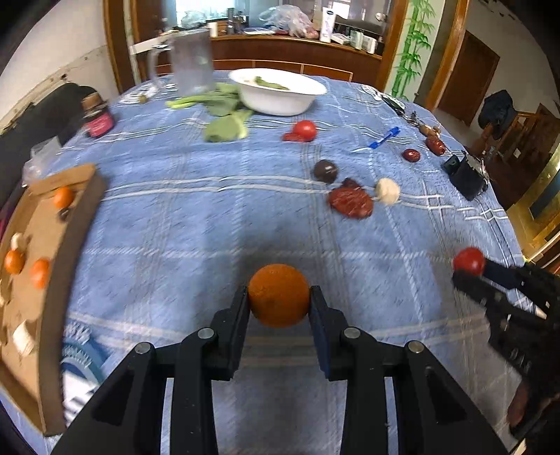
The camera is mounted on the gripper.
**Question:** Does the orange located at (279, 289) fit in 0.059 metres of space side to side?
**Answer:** yes

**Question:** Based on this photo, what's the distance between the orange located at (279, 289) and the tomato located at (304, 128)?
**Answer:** 0.219 metres

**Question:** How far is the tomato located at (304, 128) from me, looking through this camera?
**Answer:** 0.249 metres

